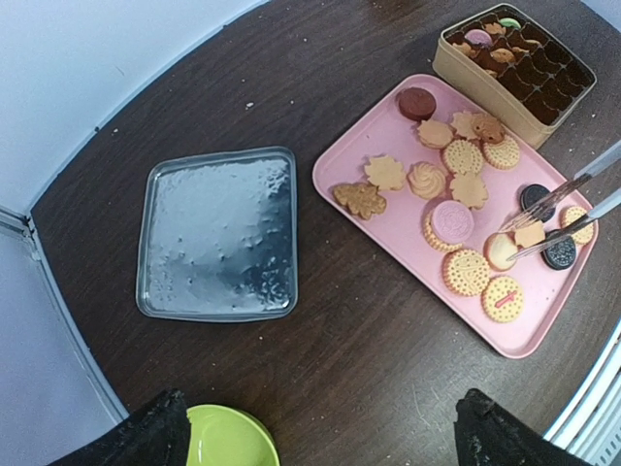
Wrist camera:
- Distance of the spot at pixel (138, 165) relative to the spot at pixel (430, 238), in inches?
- Looks like 14.6 inches.
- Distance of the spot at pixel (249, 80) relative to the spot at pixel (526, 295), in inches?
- Looks like 16.9 inches.
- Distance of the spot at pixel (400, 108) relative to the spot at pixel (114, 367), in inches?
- Looks like 17.9 inches.
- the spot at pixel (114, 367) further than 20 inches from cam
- no
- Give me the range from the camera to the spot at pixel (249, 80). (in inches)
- Around 15.7 inches.
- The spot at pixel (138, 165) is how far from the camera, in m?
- Its depth is about 0.382 metres.
